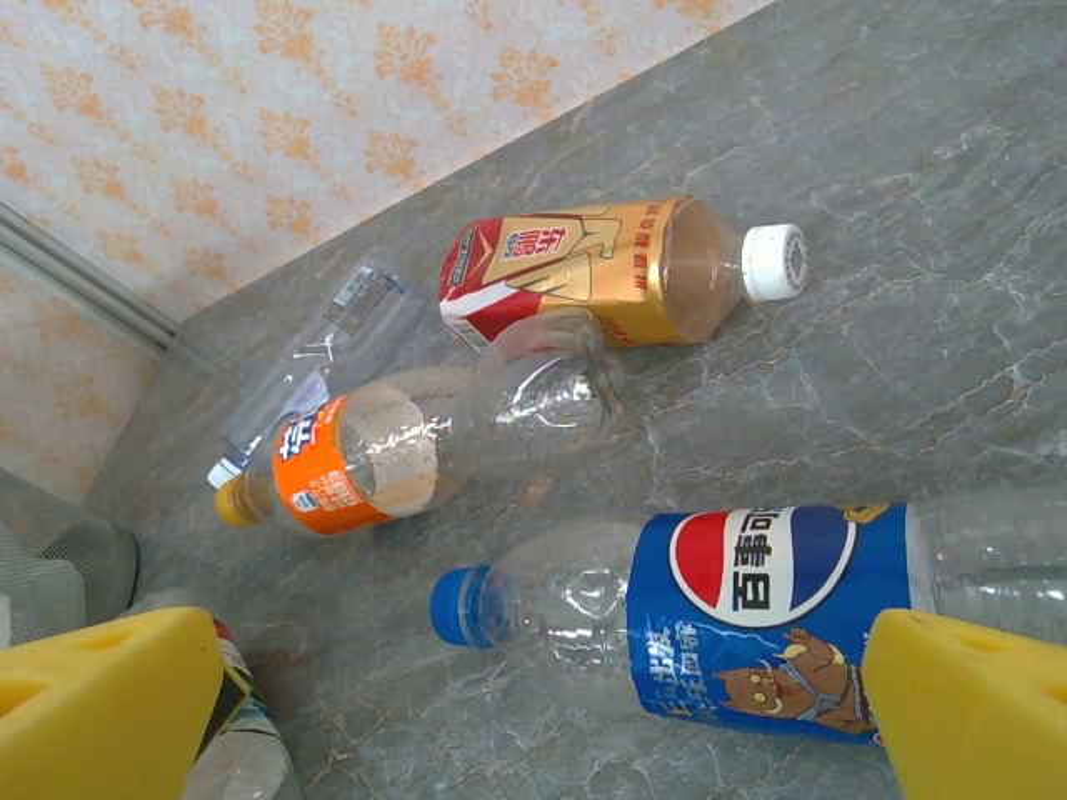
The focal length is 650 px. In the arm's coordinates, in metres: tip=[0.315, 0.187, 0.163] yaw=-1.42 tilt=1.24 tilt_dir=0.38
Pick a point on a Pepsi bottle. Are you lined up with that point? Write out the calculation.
Pepsi bottle: at (721, 617)
Where the gripper would land if lowered straight down: (828, 797)
Offset right in the picture: about -0.004 m
Offset up in the picture: about 0.035 m
Picture right, in the arm's axes = (cos(yaw), sin(yaw)) = (cos(-1.42), sin(-1.42)) = (0.150, -0.989)
Picture up, in the arm's axes = (-sin(yaw), cos(yaw)) = (0.989, 0.150)
Move = offset right * picture right + offset up * picture up = -0.004 * (0.150, -0.989) + 0.035 * (0.989, 0.150) = (0.034, 0.009) m
Goal = tip + move = (0.315, 0.187) + (0.034, 0.009) = (0.349, 0.196) m
Distance to move = sqrt(0.034^2 + 0.009^2) = 0.035 m
Lined up (within 0.02 m)? 0.035 >= 0.02, so no
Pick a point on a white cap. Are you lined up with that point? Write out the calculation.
White cap: at (772, 249)
Where the gripper would land if lowered straight down: (828, 797)
Offset right in the picture: about 0.041 m (measured parallel to the ground, though from here the point appears left of the landing spot)
Offset up in the picture: about 0.175 m
Picture right, in the arm's axes = (cos(yaw), sin(yaw)) = (cos(-1.42), sin(-1.42)) = (0.150, -0.989)
Picture up, in the arm's axes = (-sin(yaw), cos(yaw)) = (0.989, 0.150)
Move = offset right * picture right + offset up * picture up = 0.041 * (0.150, -0.989) + 0.175 * (0.989, 0.150) = (0.179, -0.014) m
Goal = tip + move = (0.315, 0.187) + (0.179, -0.014) = (0.494, 0.173) m
Distance to move = sqrt(0.179^2 + (-0.014)^2) = 0.180 m
Lined up (within 0.02 m)? 0.180 >= 0.02, so no
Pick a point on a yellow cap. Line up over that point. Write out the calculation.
Yellow cap: at (230, 499)
Where the gripper would land if lowered straight down: (828, 797)
Offset right in the picture: about -0.277 m
Offset up in the picture: about 0.166 m
Picture right, in the arm's axes = (cos(yaw), sin(yaw)) = (cos(-1.42), sin(-1.42)) = (0.150, -0.989)
Picture up, in the arm's axes = (-sin(yaw), cos(yaw)) = (0.989, 0.150)
Move = offset right * picture right + offset up * picture up = -0.277 * (0.150, -0.989) + 0.166 * (0.989, 0.150) = (0.123, 0.299) m
Goal = tip + move = (0.315, 0.187) + (0.123, 0.299) = (0.438, 0.486) m
Distance to move = sqrt(0.123^2 + 0.299^2) = 0.323 m
Lined up before moving (within 0.02 m)? 0.323 >= 0.02, so no
